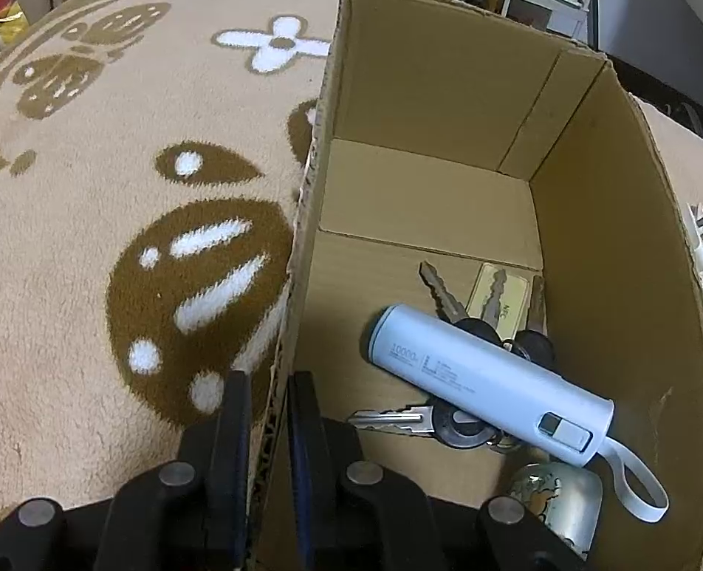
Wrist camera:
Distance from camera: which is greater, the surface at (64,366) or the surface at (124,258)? surface at (124,258)
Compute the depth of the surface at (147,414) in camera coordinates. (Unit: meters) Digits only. 0.178
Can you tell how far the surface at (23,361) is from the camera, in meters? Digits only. 0.177
